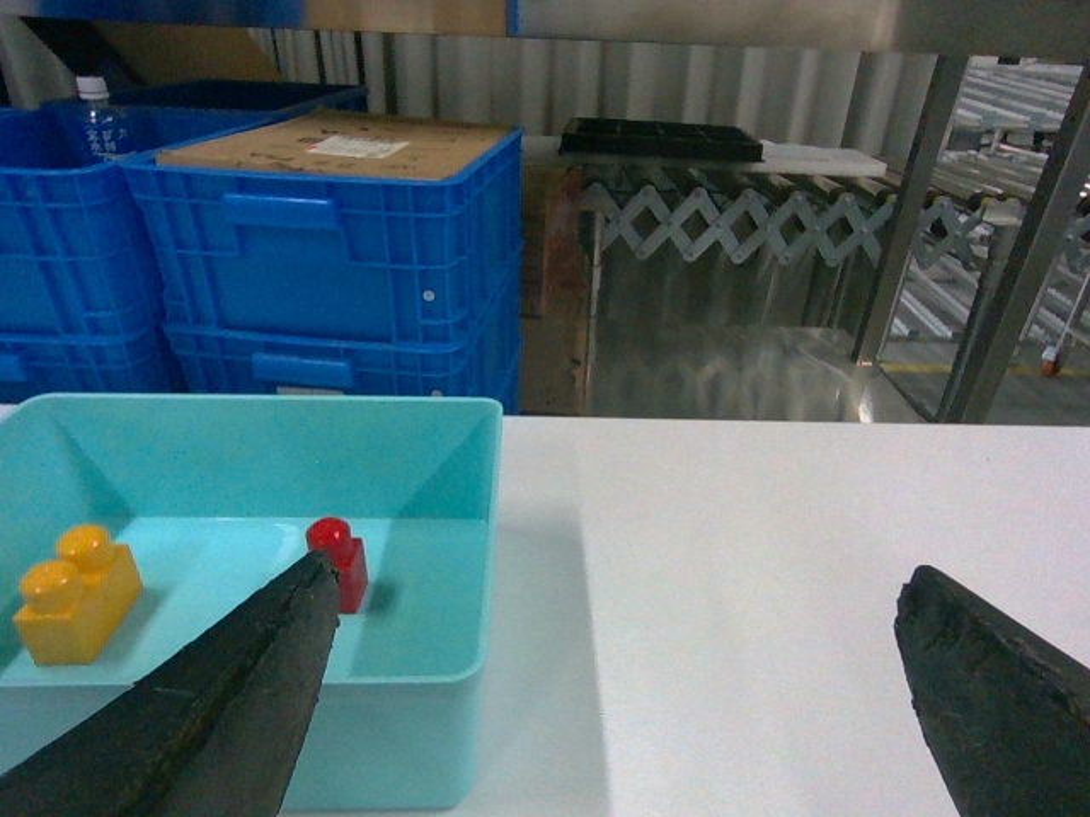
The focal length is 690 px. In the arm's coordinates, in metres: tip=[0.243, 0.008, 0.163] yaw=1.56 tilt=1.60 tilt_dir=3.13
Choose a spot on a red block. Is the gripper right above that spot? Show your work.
Red block: at (331, 535)
Spot straight below the gripper: below the image
Gap right in the image ≈ -0.139 m
Gap up in the image ≈ 0.251 m
Image right, in the arm's axes = (cos(yaw), sin(yaw)) = (cos(1.56), sin(1.56)) = (0.011, 1.000)
Image up, in the arm's axes = (-sin(yaw), cos(yaw)) = (-1.000, 0.011)
Move = gap right × image right + gap up × image up = -0.139 × (0.011, 1.000) + 0.251 × (-1.000, 0.011) = (-0.253, -0.136) m
Goal = tip + move = (0.243, 0.008) + (-0.253, -0.136) = (-0.010, -0.128) m
Length of the move = √((-0.253)² + (-0.136)²) = 0.287 m
Lined up (within 0.02 m)? 0.287 ≥ 0.02, so no
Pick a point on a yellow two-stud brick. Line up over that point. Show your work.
Yellow two-stud brick: at (77, 594)
Spot straight below the gripper: below the image
Gap right in the image ≈ -0.268 m
Gap up in the image ≈ 0.208 m
Image right, in the arm's axes = (cos(yaw), sin(yaw)) = (cos(1.56), sin(1.56)) = (0.011, 1.000)
Image up, in the arm's axes = (-sin(yaw), cos(yaw)) = (-1.000, 0.011)
Move = gap right × image right + gap up × image up = -0.268 × (0.011, 1.000) + 0.208 × (-1.000, 0.011) = (-0.211, -0.266) m
Goal = tip + move = (0.243, 0.008) + (-0.211, -0.266) = (0.032, -0.258) m
Length of the move = √((-0.211)² + (-0.266)²) = 0.340 m
Already lined up (within 0.02 m)? 0.340 ≥ 0.02, so no
